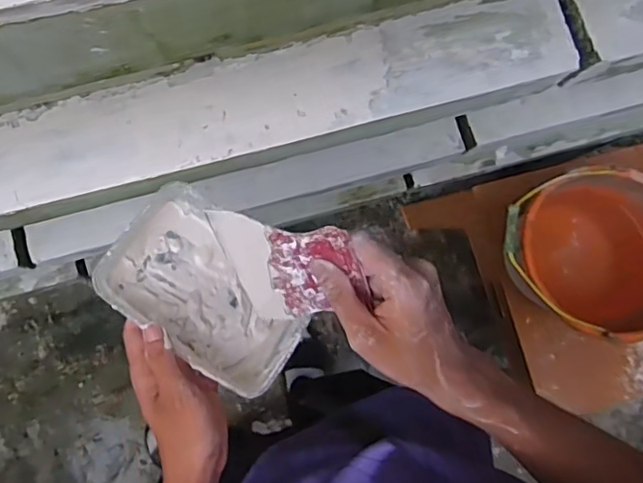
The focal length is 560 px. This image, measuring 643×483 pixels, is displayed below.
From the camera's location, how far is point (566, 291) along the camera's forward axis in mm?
1131

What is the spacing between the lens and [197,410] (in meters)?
0.428

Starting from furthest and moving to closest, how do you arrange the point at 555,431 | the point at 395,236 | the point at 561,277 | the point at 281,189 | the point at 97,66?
the point at 395,236
the point at 561,277
the point at 281,189
the point at 555,431
the point at 97,66

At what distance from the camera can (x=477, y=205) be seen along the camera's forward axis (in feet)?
3.754

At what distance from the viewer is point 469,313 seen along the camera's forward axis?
1626mm

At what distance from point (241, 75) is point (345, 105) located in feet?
0.306

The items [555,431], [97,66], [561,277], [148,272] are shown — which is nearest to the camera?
[97,66]

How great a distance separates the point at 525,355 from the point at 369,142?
596 mm

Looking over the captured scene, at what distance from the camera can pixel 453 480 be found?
1.656ft

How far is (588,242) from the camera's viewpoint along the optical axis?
109.4 centimetres

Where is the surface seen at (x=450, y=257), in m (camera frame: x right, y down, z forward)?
(0.344, 0.035, 1.588)

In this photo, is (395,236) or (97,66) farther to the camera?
(395,236)

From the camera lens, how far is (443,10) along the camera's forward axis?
0.494 meters

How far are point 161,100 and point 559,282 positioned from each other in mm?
909

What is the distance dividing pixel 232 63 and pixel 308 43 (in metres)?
0.069

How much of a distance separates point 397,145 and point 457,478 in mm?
416

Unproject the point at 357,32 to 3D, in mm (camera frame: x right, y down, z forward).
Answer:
(32, -186, 485)

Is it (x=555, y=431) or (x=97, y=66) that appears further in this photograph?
(x=555, y=431)

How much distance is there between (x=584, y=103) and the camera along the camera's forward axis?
806mm

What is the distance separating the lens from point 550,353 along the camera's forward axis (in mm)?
1098

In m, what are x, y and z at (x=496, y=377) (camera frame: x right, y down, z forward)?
(0.120, 0.093, 0.422)

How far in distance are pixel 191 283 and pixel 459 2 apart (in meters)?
0.344

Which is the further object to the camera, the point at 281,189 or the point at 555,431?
the point at 281,189
